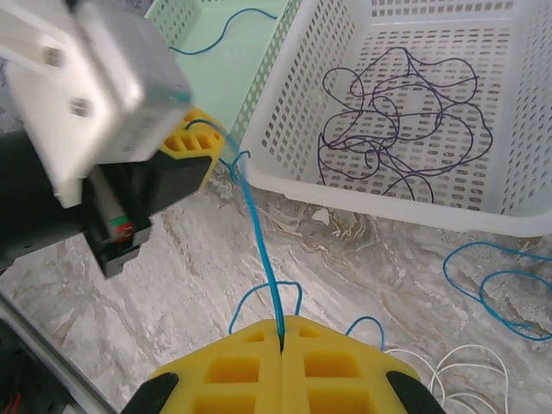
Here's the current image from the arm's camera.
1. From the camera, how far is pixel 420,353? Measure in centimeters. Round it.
29 cm
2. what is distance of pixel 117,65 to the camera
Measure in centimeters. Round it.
10 cm
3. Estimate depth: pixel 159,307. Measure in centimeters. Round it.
40 cm
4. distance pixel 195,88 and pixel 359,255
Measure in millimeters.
378 mm
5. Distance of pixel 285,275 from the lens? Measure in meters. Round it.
0.37 m
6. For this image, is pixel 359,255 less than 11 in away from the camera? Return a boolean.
false
